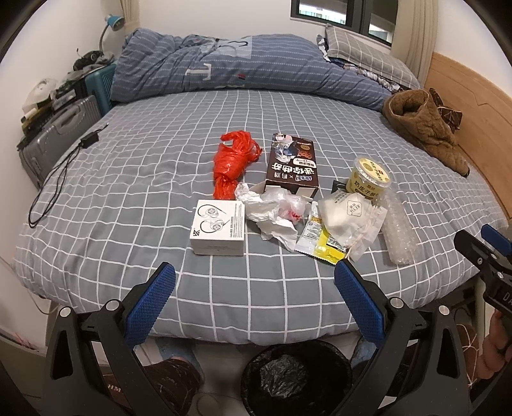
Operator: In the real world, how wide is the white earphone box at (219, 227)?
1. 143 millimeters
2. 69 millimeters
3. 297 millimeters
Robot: 2
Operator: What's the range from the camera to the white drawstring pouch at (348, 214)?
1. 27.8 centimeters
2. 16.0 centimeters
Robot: 1
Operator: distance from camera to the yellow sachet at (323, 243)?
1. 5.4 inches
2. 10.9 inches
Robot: 2
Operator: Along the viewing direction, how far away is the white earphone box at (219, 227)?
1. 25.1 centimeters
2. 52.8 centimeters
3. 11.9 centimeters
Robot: 1
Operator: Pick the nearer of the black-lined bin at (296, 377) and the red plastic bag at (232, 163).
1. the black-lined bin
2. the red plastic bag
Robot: 2
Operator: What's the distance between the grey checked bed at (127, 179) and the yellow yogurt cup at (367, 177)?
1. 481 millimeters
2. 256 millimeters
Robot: 1
